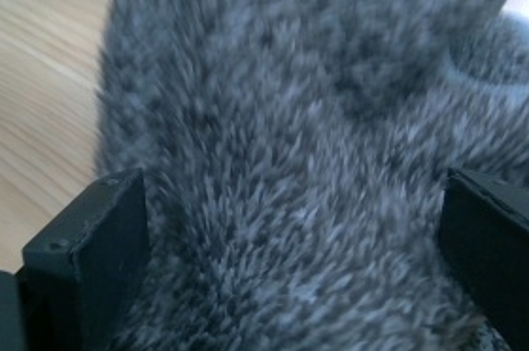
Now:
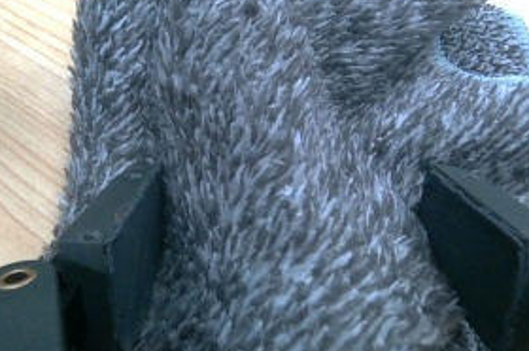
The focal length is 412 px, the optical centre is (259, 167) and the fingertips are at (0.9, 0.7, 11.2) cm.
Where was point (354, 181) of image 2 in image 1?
[365, 196]
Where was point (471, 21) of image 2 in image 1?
[480, 28]
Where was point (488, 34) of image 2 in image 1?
[497, 41]
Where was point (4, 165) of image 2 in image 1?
[50, 178]
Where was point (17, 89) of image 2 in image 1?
[58, 107]
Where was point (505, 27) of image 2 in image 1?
[514, 32]
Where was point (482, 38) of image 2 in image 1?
[492, 45]
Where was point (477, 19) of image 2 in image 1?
[486, 26]
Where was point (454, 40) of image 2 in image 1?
[464, 48]
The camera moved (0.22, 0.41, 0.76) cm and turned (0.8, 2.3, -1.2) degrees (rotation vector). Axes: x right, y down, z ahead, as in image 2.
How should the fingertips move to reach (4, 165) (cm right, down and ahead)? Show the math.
In image 1: (50, 178)
Lens distortion: small
With the camera's turn undone = (50, 178) rotated by (-0.8, -2.3, 1.2) degrees = (28, 179)
Parallax in x = 28 - 4 = 24 px
Pixels from centre = 28 - 259 = -231 px
Depth = (focal length * move right - pixels from centre * move ahead) / parallax = (412 * 0.22 - (-231) * 0.76) / 24 = (90.64 - (-175.56)) / 24 = 266.2 / 24 = 11.1 cm
Right of the camera = (x - centre x) * depth / focal length = (4 - 259) * 11.1 / 412 = -6.9 cm
Down from the camera = (y - centre y) * depth / focal length = (165 - 167) * 11.1 / 412 = -0.1 cm
From the fingertips = (right, down, depth) - fingertips = (-6.9, -0.1, 11.1) - (0.9, 0.7, 11.2) = (-7.8, -0.8, -0.1) cm
Would the fingertips close on that exact spot? no
